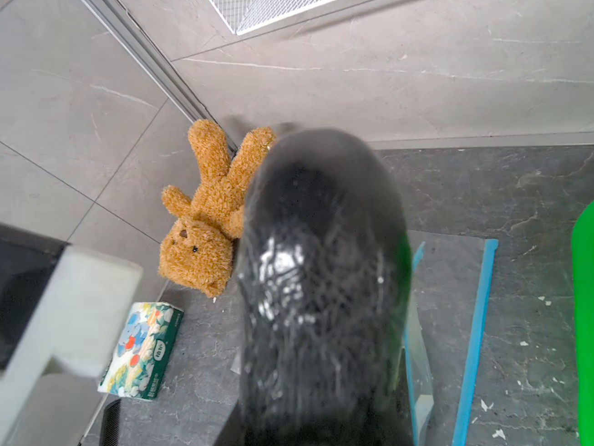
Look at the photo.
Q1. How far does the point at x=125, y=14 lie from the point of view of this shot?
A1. about 59.0 centimeters

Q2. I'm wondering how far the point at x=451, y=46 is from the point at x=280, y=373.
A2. about 45.6 centimeters

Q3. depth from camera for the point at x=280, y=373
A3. about 6.3 centimeters

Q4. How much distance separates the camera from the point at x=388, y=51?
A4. about 42.9 centimeters

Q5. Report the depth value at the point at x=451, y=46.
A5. about 38.7 centimeters

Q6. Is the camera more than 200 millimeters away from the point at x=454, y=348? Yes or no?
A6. yes

